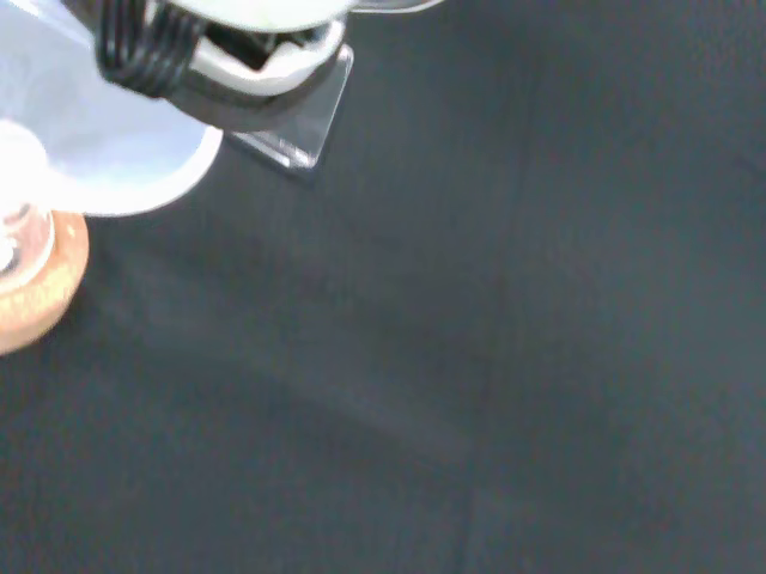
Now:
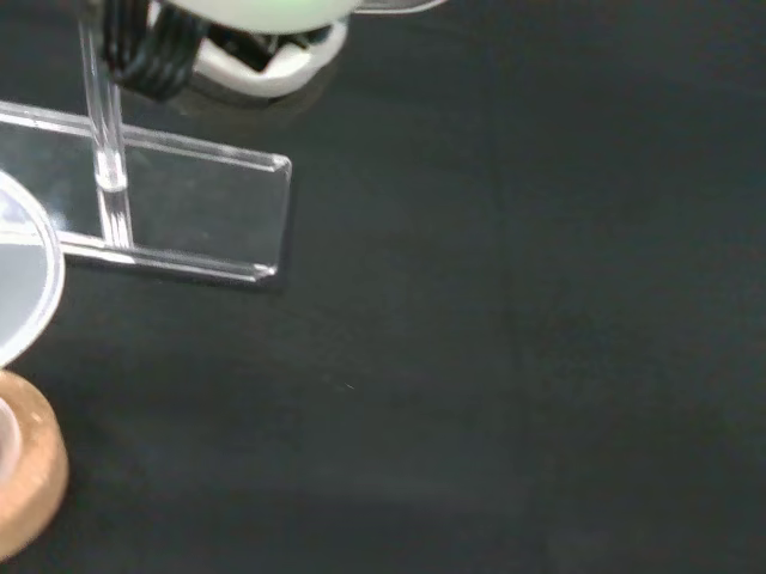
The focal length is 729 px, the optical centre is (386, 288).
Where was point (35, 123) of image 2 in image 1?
out of view
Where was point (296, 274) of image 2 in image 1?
[329, 175]
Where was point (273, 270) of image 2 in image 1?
[311, 163]
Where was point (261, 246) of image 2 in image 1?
[308, 136]
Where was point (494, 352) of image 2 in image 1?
[480, 317]
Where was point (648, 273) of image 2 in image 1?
[622, 292]
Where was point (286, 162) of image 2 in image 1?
[350, 58]
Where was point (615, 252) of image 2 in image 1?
[603, 263]
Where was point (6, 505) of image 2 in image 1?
[24, 309]
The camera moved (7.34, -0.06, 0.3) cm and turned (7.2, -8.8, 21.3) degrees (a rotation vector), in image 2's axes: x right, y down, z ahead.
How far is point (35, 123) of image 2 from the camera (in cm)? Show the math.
Match in image 1: out of view, so can't triangulate
Depth by eye ≈ 45.3 cm
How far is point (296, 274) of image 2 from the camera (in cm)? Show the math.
Match in image 1: (329, 175)
Lens distortion: small
Without the rotation = (329, 175) rotated by (-7.2, 8.8, -21.3) degrees = (419, 273)
Shift in x = 419 - 296 = 123 px
Pixels from centre = 419 - 386 = 33 px
Depth = (focal length · move right - pixels from centre · move ahead) / shift = (729 · 7.34 - 33 · 0.3) / 123 = (5350.86 - 9.9) / 123 = 5340.96 / 123 = 43.4 cm
